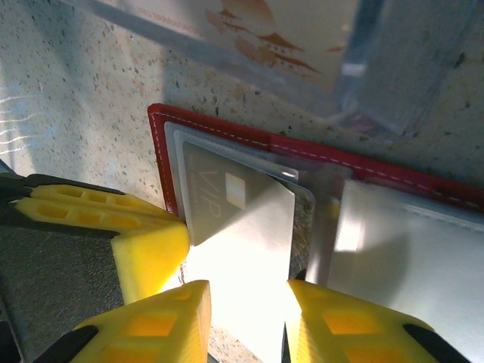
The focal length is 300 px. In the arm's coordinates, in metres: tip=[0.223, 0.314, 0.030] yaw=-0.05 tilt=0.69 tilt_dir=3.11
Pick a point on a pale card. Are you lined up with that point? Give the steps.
Pale card: pixel (243, 234)
Going straight down, the gripper lands at: (271, 271)
Error right in the picture ≈ -0.012 m
Error up in the picture ≈ 0.009 m
Picture right, in the arm's axes = (cos(yaw), sin(yaw)) = (cos(-0.05), sin(-0.05)) = (0.999, -0.050)
Picture up, in the arm's axes = (-sin(yaw), cos(yaw)) = (0.050, 0.999)
Move = error right × picture right + error up × picture up = -0.012 × (0.999, -0.050) + 0.009 × (0.050, 0.999) = (-0.012, 0.010) m
New position = tip + move = (0.223, 0.314) + (-0.012, 0.010) = (0.211, 0.324) m
Distance to move = √((-0.012)² + 0.010²) = 0.016 m
Lined up (within 0.02 m)? 0.016 < 0.02, so yes
